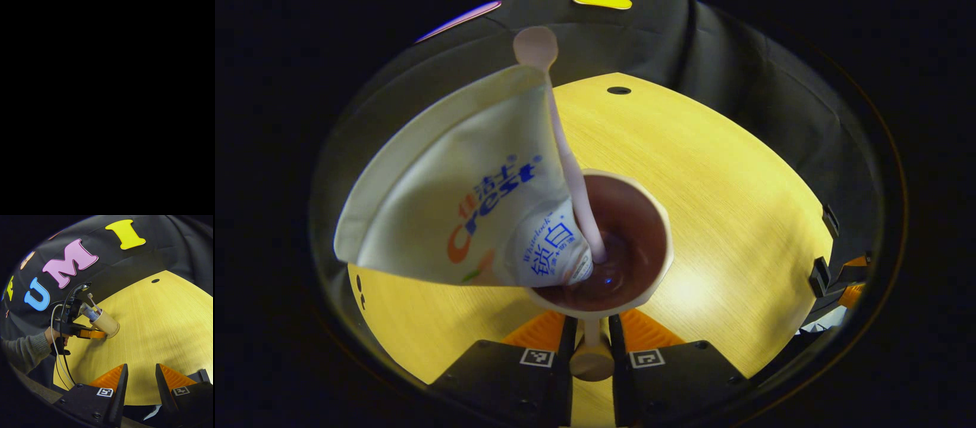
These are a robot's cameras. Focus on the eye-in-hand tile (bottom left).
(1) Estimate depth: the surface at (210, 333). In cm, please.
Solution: about 13 centimeters
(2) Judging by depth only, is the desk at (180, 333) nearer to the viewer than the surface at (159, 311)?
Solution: yes
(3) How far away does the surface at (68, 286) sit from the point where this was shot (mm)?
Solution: about 650 millimeters
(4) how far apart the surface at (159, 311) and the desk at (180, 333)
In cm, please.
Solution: about 13 centimeters
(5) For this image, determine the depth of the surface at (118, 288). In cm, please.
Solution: about 68 centimeters
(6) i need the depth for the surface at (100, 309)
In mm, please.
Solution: about 384 millimeters
